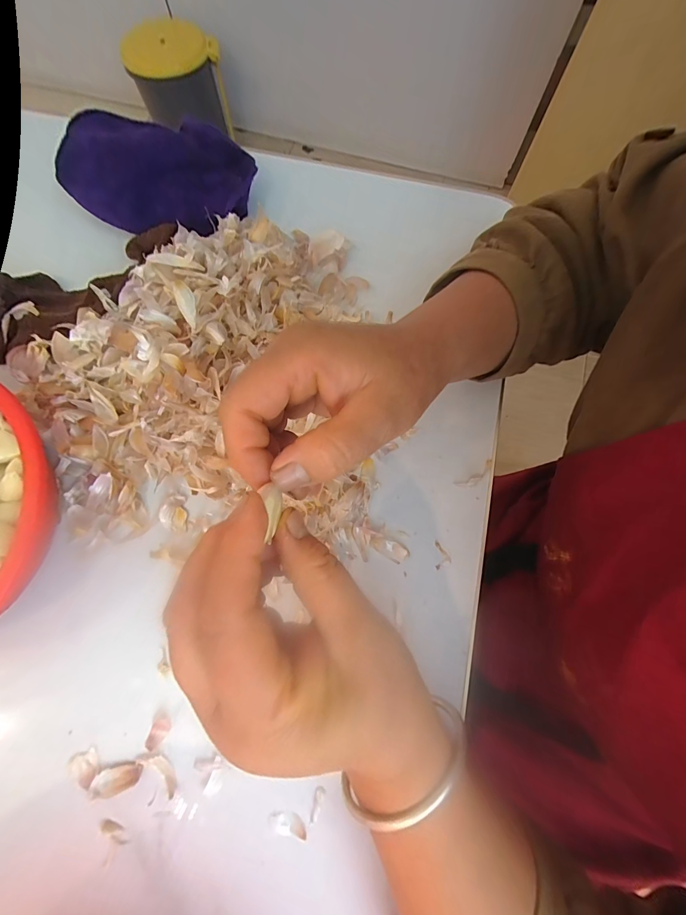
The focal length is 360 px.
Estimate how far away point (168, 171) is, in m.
0.296
